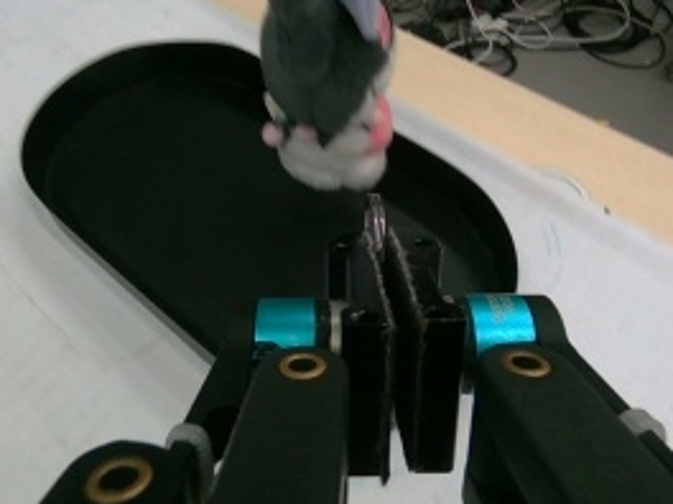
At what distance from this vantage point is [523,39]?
4.749 ft

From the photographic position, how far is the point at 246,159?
0.338 m

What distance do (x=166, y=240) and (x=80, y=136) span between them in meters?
0.110

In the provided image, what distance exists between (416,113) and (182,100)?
0.156 m

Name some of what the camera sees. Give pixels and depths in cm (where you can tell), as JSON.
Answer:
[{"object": "small metal ring", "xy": [376, 222]}, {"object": "black oval tray", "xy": [113, 169], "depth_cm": 33.7}, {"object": "grey plush keychain toy", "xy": [327, 59], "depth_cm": 19.8}]

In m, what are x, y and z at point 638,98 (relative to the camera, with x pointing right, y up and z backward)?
(0.715, 0.366, -1.331)

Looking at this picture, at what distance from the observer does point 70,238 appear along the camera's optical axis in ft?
1.001

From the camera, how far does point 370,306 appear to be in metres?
0.084

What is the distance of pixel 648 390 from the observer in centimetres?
25.2

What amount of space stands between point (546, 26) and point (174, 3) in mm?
1300

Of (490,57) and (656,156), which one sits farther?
(490,57)

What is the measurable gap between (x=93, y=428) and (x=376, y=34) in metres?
0.208

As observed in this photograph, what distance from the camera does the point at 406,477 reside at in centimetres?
23.3

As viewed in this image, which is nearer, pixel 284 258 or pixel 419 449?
pixel 419 449

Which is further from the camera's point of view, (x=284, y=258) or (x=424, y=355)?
(x=284, y=258)

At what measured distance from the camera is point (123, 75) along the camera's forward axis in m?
0.366

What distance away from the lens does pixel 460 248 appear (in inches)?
11.64

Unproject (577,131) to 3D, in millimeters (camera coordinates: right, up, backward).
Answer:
(161, 81, -375)
